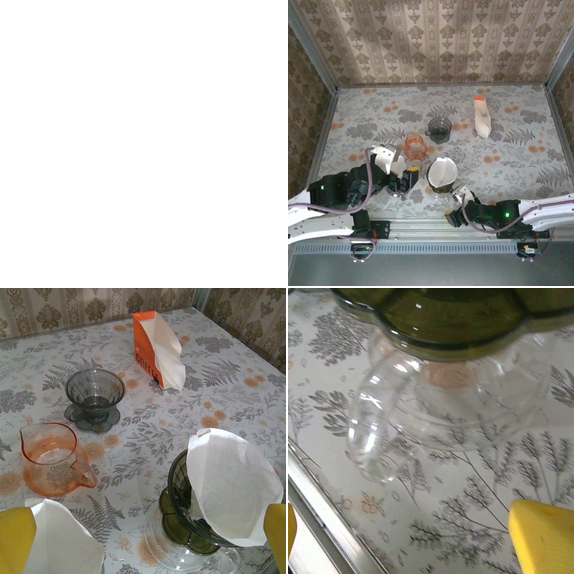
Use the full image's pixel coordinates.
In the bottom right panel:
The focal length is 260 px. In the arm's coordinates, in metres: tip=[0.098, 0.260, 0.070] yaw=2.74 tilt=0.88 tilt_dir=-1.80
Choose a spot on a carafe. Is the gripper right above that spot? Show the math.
Carafe: at (450, 410)
Where the gripper would land: (422, 520)
Error right in the image ≈ 0.023 m
Error up in the image ≈ 0.066 m
Image right, in the arm's axes = (cos(yaw), sin(yaw)) = (cos(2.74), sin(2.74)) = (-0.920, 0.391)
Image up, in the arm's axes = (-sin(yaw), cos(yaw)) = (-0.391, -0.920)
Move = error right × image right + error up × image up = 0.023 × (-0.920, 0.391) + 0.066 × (-0.391, -0.920) = (-0.047, -0.052) m
Target = tip + move = (0.098, 0.260) + (-0.047, -0.052) = (0.051, 0.208) m
Distance to move = √((-0.047)² + (-0.052)²) = 0.070 m
Lined up (within 0.02 m)? 0.070 ≥ 0.02, so no
